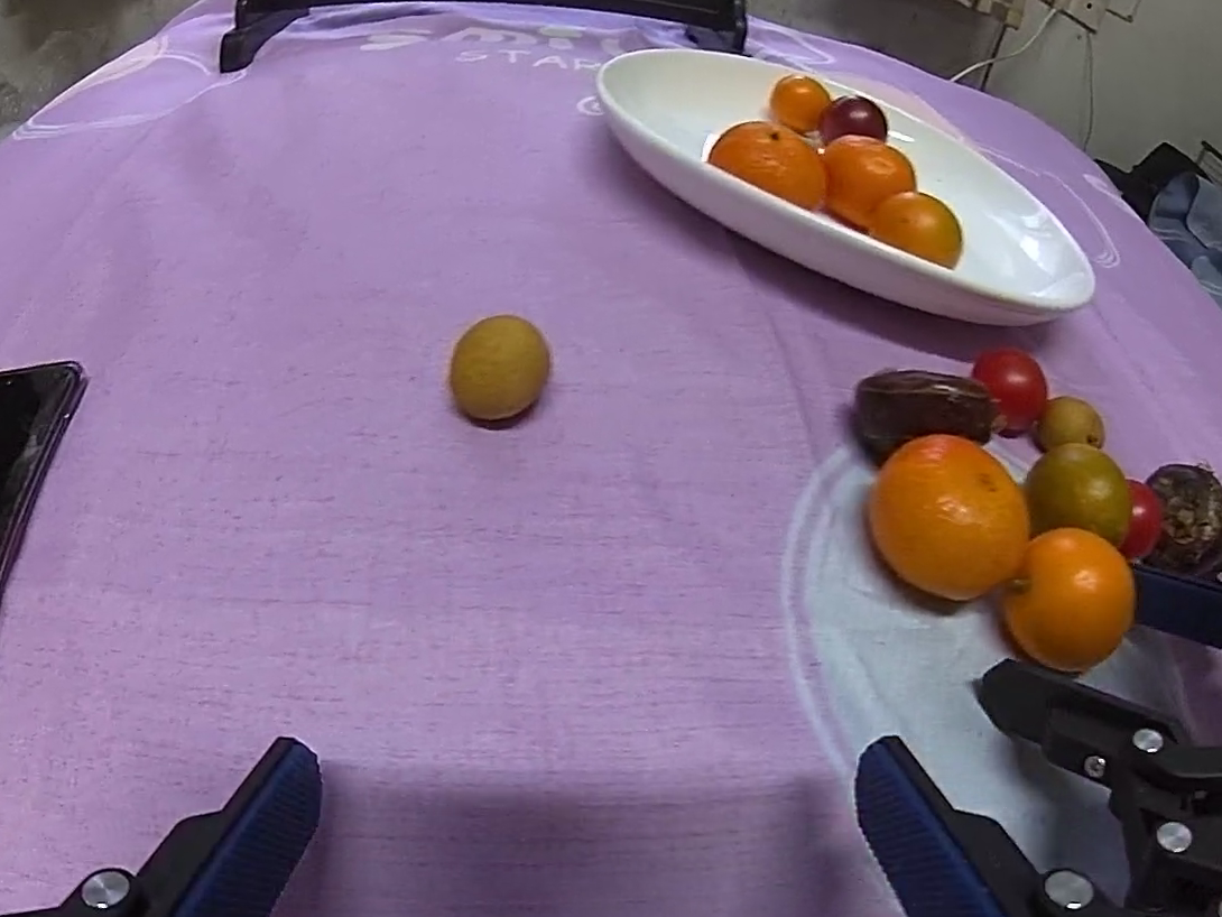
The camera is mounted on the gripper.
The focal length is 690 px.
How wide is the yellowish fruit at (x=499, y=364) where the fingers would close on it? Around 2.5 cm
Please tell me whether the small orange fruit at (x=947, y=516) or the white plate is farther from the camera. The white plate
